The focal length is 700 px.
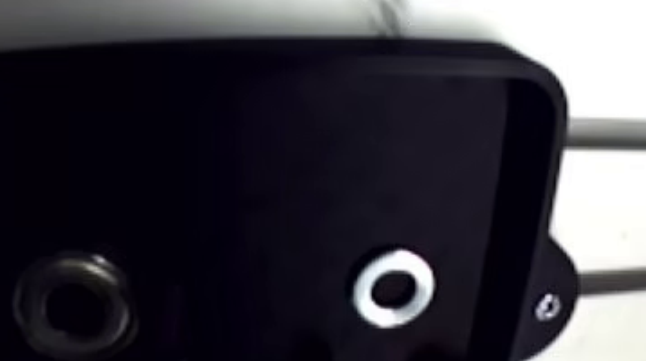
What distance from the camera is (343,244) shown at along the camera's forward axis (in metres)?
0.18

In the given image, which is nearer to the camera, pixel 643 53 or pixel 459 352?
pixel 643 53

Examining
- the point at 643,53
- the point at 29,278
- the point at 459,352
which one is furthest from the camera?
the point at 459,352

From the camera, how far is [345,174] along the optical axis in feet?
0.57

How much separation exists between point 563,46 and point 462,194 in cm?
4.9

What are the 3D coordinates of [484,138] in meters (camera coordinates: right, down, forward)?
(0.042, -0.011, 0.177)

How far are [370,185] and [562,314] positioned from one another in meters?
0.08

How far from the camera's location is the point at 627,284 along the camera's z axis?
0.22 meters

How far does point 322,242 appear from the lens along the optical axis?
18.1 centimetres

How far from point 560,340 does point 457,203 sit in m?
0.07

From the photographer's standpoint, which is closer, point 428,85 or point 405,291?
point 428,85

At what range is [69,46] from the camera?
0.502 feet

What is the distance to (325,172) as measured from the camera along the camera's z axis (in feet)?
0.57

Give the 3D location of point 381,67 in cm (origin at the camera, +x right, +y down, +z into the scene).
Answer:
(1.4, -2.5, 15.5)

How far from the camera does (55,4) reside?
0.15 m

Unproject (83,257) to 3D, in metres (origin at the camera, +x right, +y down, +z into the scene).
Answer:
(-0.059, 0.019, 0.164)

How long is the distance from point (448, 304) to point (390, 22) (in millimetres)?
82

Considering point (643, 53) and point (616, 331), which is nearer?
point (643, 53)

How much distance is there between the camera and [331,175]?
6.86 inches

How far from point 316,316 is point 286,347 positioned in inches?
0.51

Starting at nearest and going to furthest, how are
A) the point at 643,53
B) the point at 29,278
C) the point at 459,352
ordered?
the point at 29,278, the point at 643,53, the point at 459,352

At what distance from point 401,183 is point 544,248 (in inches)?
1.90

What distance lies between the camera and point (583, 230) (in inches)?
7.92
